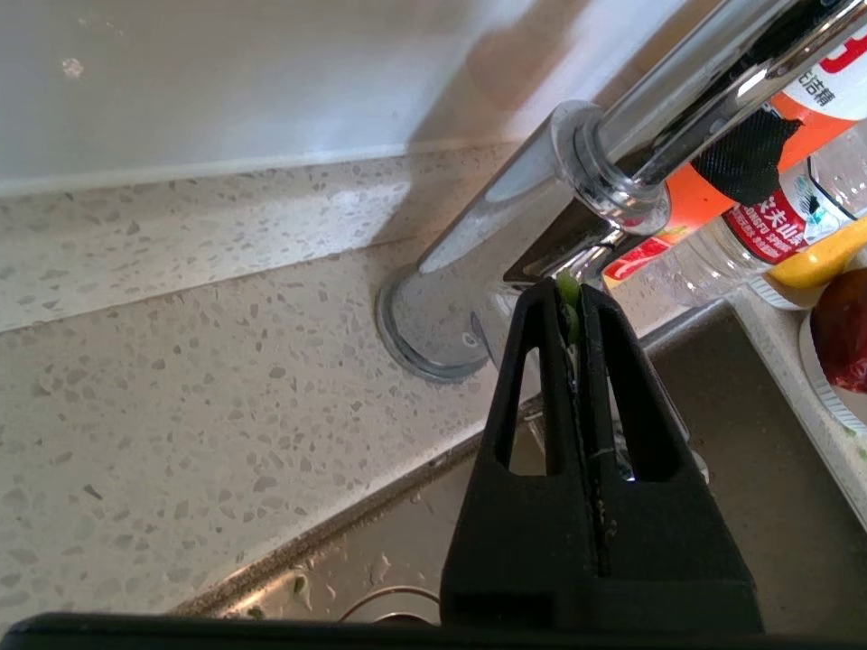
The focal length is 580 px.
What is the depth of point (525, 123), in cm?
24.6
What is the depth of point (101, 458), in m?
0.172
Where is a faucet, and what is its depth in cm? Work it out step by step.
Position in the image: (569, 206)
Edge pixels: (568, 102), (668, 204)
Apparent size = √((668 - 568)² + (204 - 102)²) = 143 px
Actual size ≈ 4.1 cm
Depth = focal length · actual size / apparent size = 580 · 4.1 / 143 = 16.6 cm
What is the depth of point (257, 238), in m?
0.193
